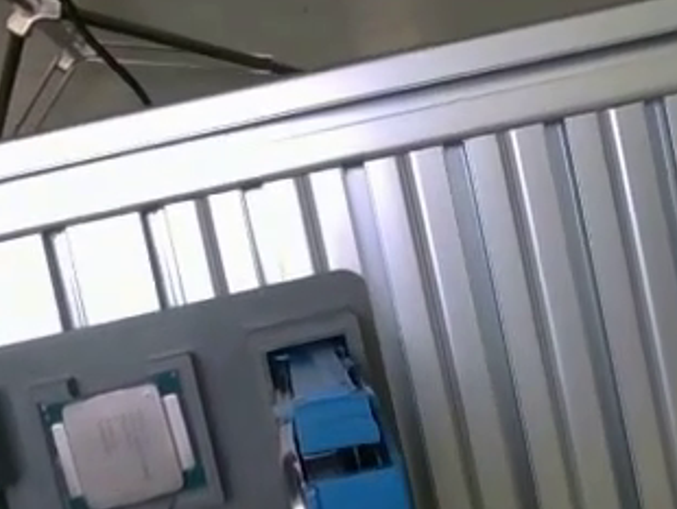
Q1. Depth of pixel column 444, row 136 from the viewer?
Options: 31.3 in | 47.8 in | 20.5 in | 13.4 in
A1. 13.4 in

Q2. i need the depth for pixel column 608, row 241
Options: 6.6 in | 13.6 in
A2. 13.6 in

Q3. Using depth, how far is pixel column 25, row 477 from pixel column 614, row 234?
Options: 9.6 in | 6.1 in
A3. 9.6 in

